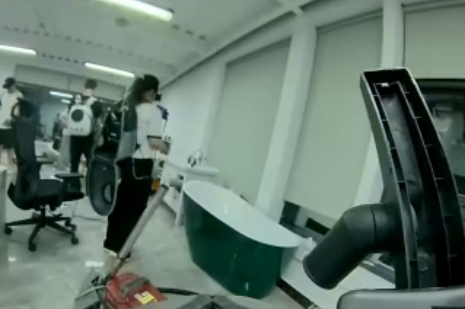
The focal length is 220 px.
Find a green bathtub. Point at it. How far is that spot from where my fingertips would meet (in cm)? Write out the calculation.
Where the fingertips would meet: pixel (223, 287), depth: about 11.0 cm
Green bathtub: pixel (241, 241), depth: about 151.9 cm
Ahead = object depth - fingertip depth = 151.9 - 11.0 = 140.9 cm
Right of the fingertips: about 22.2 cm
Down from the fingertips: about 33.5 cm
Total distance = sqrt(ahead^2 + right^2 + down^2) = sqrt(140.9^2 + 22.2^2 + 33.5^2) = 146.5 cm
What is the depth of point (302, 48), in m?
1.884
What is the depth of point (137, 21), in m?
2.760
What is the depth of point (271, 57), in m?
2.509
